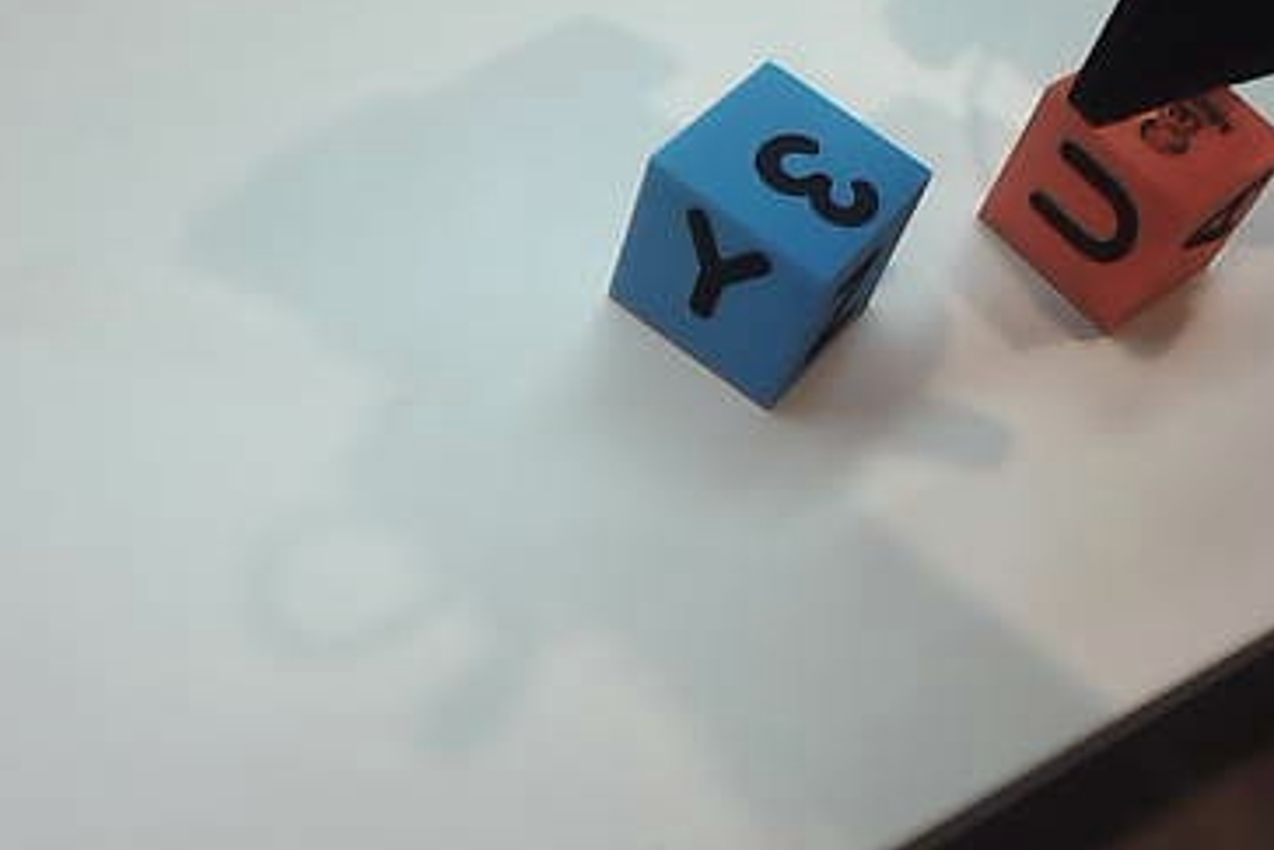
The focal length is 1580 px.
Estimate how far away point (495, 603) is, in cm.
33.4
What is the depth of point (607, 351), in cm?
38.3
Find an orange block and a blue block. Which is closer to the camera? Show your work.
Orange block: pixel (1118, 208), depth ≈ 40.8 cm
Blue block: pixel (775, 204), depth ≈ 35.6 cm
Depths: 35.6 < 40.8
Answer: blue block
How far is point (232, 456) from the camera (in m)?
0.339
